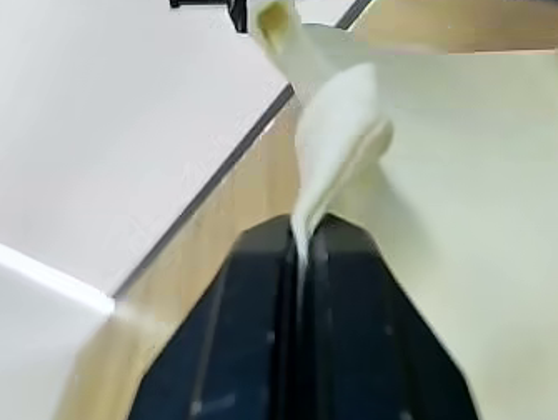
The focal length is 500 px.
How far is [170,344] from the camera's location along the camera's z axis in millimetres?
67

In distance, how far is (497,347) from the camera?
0.169m

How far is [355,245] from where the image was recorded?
0.246ft

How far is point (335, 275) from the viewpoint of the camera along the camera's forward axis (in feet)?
0.229

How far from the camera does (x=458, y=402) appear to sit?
59mm

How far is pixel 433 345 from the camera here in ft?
0.209

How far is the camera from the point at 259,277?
7.3 centimetres

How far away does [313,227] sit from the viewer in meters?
0.083

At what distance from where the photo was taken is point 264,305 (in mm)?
68
